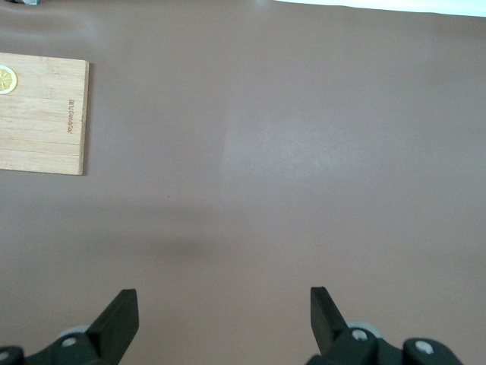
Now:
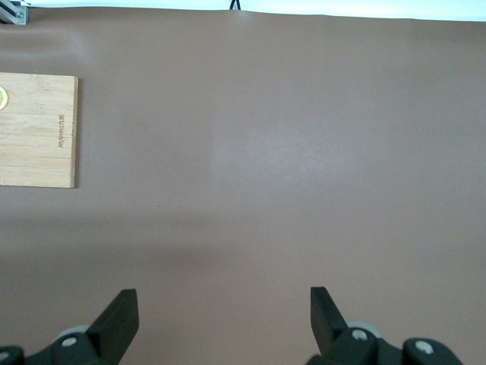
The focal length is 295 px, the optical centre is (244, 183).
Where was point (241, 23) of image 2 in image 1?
[259, 11]
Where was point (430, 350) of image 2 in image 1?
on the gripper
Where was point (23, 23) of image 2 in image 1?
[35, 3]
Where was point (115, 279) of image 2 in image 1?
[121, 269]
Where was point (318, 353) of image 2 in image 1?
on the gripper
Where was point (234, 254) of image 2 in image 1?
[243, 248]
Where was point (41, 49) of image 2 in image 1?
[52, 31]
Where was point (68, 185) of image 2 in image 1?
[76, 172]
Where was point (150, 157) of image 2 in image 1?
[161, 147]
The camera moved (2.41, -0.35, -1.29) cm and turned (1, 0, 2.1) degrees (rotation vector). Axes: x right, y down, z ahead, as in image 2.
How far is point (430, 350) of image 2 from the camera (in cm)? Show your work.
Same point in image 1: it moves with the camera, so can't triangulate
Depth by eye ≈ 9.2 cm
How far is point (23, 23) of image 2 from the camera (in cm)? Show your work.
Same point in image 1: (35, 3)
Lens distortion: small
With the camera's turn undone = (35, 3) rotated by (-1, 0, -2.1) degrees = (31, 18)
Shift in x = 31 − 23 = 8 px, too small to triangulate
Depth by eye ≈ 62.8 cm
